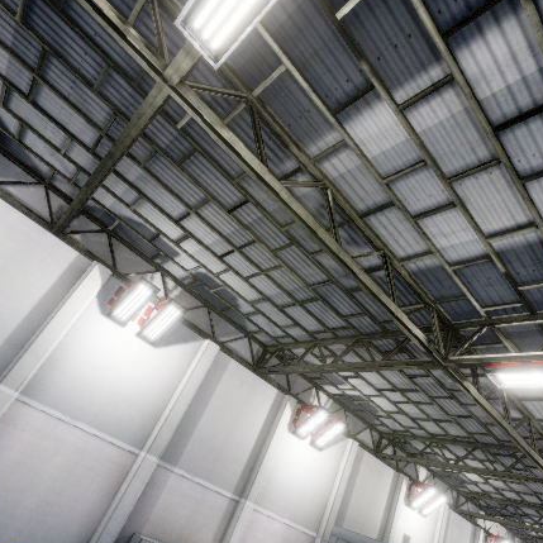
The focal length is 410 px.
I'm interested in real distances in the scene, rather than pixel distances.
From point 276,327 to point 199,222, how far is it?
4.62 meters

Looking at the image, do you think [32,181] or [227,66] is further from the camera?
[32,181]

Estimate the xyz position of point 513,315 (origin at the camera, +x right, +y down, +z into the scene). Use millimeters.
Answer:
(5219, 964, 8152)

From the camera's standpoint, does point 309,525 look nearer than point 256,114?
No

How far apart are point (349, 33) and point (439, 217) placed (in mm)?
3298

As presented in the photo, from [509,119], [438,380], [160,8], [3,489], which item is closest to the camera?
[509,119]

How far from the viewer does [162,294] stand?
13356 mm

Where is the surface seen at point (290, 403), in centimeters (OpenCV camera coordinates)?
(77, 505, 1497)

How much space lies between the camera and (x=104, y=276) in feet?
39.9

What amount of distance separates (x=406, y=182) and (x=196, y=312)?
29.5ft

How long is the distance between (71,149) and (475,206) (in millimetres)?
9129

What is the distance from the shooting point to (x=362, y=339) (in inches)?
445

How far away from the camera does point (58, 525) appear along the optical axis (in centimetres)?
1029

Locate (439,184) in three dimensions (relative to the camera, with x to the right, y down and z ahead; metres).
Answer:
(2.81, -1.42, 6.60)

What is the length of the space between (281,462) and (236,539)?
292 centimetres

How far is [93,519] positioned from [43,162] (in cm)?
939

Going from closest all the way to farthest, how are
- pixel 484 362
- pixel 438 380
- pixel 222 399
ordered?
pixel 484 362 → pixel 438 380 → pixel 222 399

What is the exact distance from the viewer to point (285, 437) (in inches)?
582

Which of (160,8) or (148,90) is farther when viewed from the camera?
(148,90)

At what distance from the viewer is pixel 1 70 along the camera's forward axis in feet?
30.5

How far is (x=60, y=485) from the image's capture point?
1052 centimetres

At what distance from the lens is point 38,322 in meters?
11.2

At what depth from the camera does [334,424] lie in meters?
15.0
